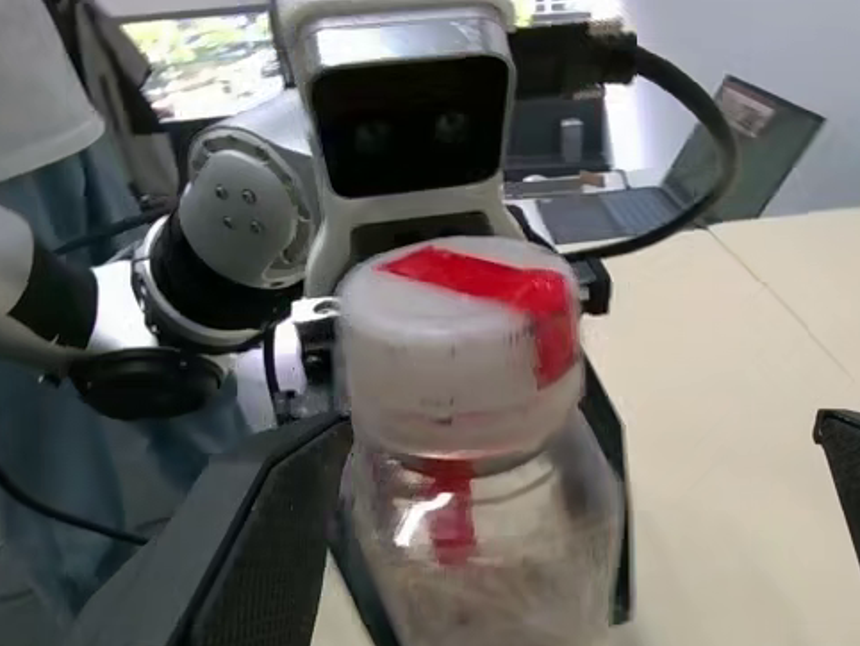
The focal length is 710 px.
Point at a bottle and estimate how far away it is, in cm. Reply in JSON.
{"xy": [480, 484], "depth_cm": 10.2}
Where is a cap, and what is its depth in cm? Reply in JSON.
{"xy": [461, 357], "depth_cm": 9.1}
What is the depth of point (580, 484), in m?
0.11
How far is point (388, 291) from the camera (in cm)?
10.2
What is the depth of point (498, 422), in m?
0.10
